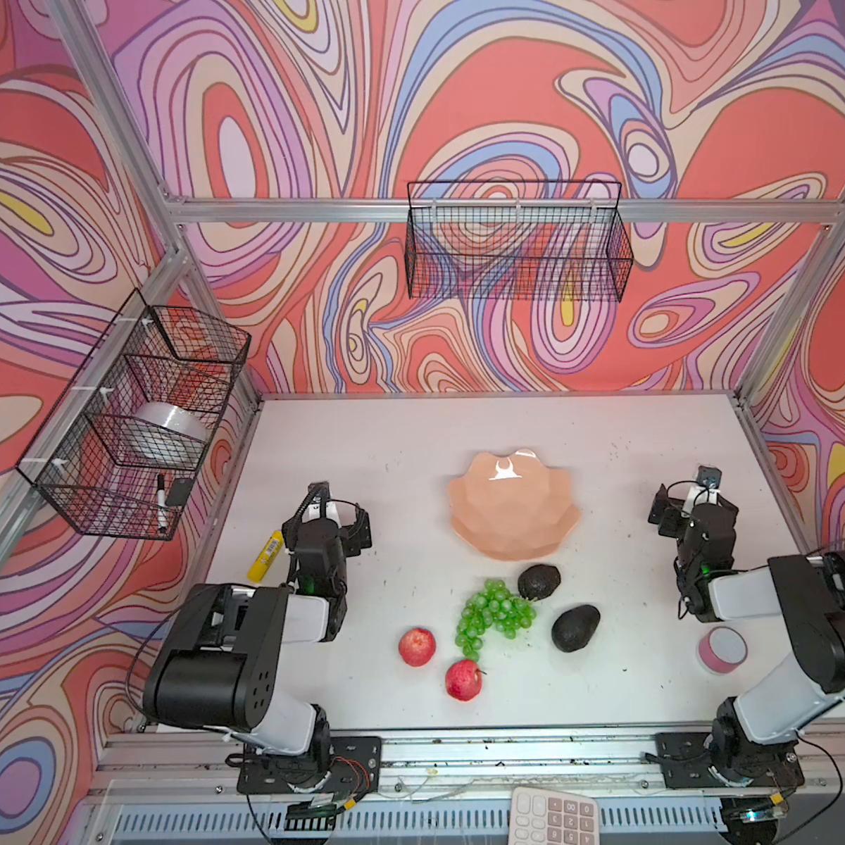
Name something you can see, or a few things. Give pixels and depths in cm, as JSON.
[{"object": "silver tape roll in basket", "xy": [156, 425], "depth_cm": 70.1}]
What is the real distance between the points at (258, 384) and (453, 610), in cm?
72.9
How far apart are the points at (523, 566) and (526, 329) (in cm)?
52.6
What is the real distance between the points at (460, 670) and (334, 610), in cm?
22.0
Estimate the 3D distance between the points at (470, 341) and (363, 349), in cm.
24.4
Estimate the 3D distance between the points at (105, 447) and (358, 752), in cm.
56.7
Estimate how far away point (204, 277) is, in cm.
101.6
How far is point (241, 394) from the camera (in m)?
1.222
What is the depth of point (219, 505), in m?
1.090
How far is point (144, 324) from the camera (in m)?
0.813
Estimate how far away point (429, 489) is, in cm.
105.6
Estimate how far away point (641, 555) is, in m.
0.970
